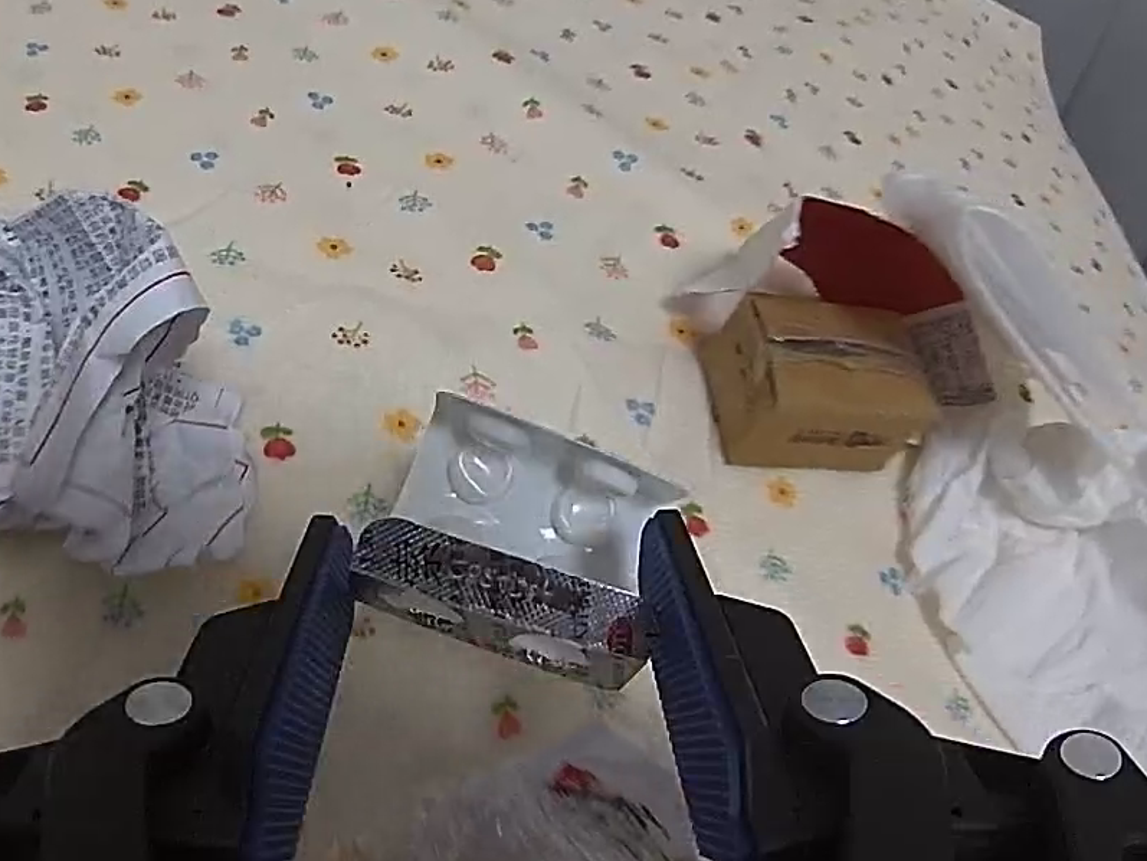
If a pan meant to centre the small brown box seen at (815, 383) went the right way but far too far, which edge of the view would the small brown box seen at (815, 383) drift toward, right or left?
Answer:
left
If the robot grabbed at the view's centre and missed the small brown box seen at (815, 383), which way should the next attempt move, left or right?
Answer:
right
